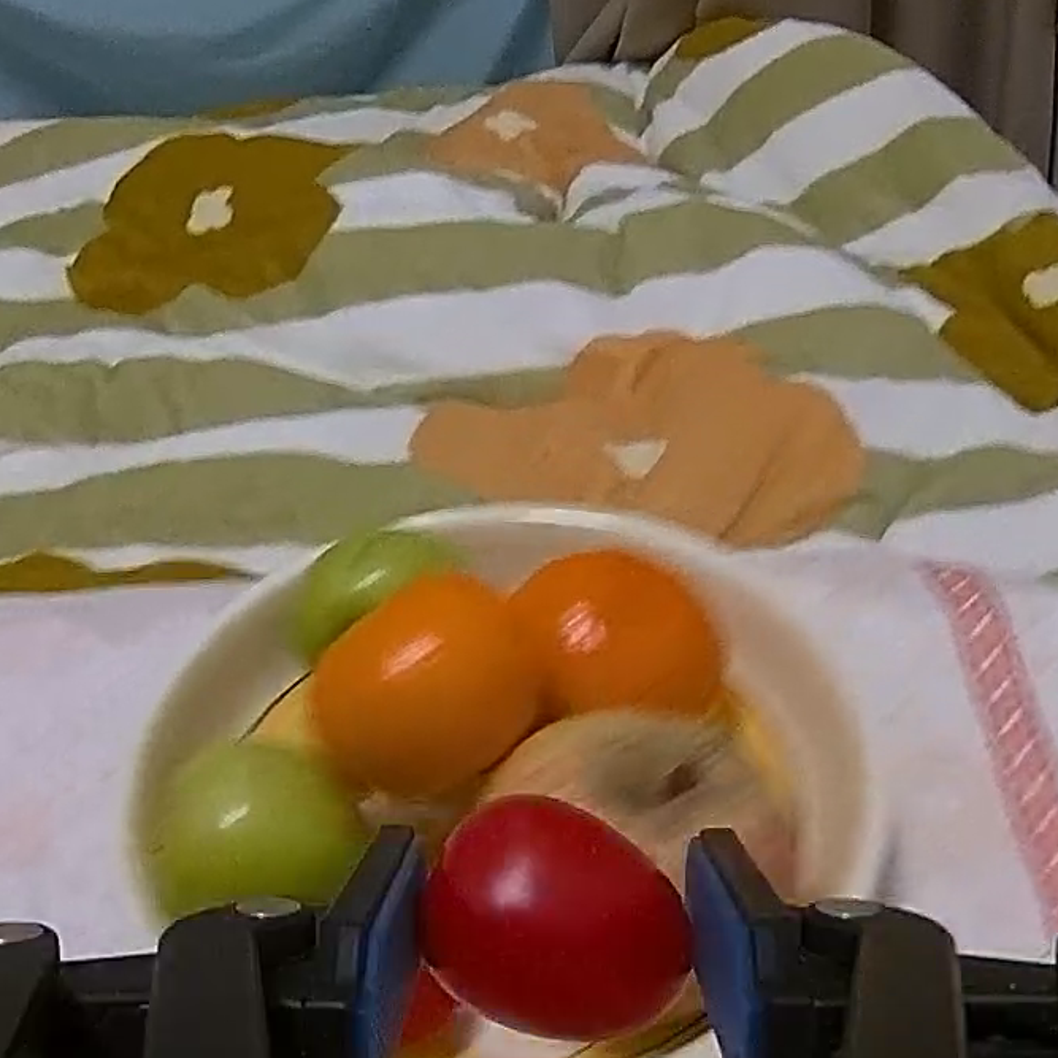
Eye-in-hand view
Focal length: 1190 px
the red fruit at x=551, y=920 measured width: 31mm
the white fruit bowl at x=253, y=627 depth from viewpoint: 345mm
